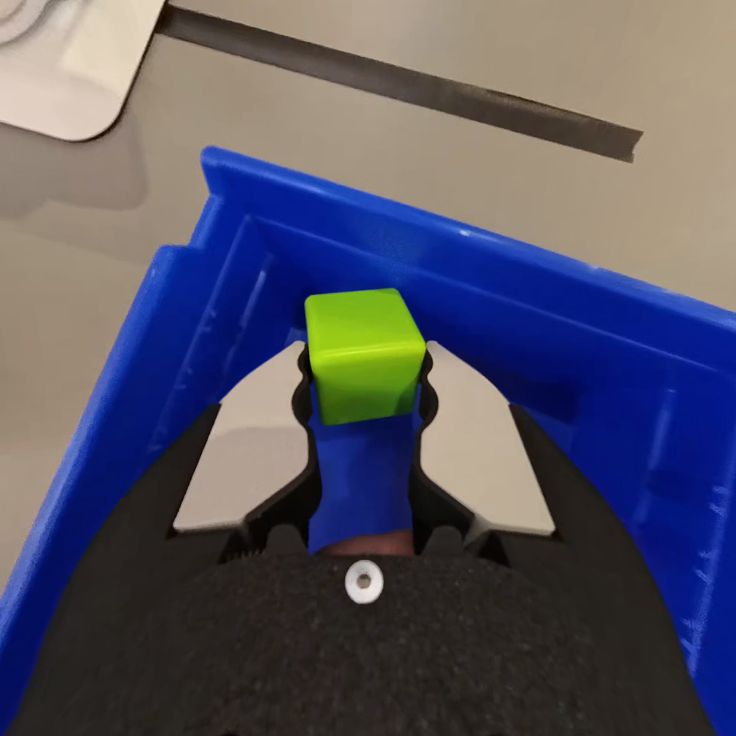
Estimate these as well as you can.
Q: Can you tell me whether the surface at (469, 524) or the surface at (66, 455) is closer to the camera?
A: surface at (469, 524)
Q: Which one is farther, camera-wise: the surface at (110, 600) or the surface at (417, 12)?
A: surface at (417, 12)
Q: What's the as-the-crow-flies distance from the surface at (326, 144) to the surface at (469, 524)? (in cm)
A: 23.9
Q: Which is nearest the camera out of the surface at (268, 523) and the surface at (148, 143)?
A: surface at (268, 523)
